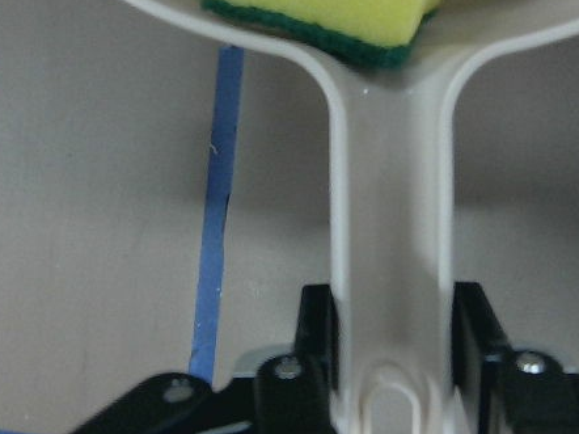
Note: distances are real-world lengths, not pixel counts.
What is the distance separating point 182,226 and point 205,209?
11 mm

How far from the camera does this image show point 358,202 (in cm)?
15.6

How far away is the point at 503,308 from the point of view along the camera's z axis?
0.24m

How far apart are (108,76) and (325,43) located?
0.12 m

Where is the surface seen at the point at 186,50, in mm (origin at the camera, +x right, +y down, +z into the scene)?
(-41, -66, 243)

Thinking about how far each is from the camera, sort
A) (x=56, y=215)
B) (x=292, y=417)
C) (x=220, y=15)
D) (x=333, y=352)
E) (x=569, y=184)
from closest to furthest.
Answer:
(x=292, y=417), (x=333, y=352), (x=220, y=15), (x=569, y=184), (x=56, y=215)

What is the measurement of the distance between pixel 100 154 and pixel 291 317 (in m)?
0.10

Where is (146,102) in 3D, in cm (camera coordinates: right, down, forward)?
(-5.7, -4.6, 24.6)

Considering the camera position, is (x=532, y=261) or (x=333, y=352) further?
(x=532, y=261)

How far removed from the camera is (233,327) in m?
0.25

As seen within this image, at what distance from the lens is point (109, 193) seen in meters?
0.25

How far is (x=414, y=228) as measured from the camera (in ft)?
0.51

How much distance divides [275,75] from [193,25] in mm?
90

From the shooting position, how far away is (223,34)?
0.15m

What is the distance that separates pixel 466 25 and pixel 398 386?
0.10m

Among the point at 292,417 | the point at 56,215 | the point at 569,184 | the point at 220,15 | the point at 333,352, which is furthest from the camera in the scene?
the point at 56,215

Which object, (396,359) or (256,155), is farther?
(256,155)

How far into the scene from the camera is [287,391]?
0.10m

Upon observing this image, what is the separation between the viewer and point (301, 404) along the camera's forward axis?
98 mm

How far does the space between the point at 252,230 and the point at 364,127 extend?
0.10 metres

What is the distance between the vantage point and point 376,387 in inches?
6.10

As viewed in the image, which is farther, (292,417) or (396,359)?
(396,359)

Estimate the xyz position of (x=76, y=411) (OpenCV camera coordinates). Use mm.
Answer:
(-87, 79, 261)
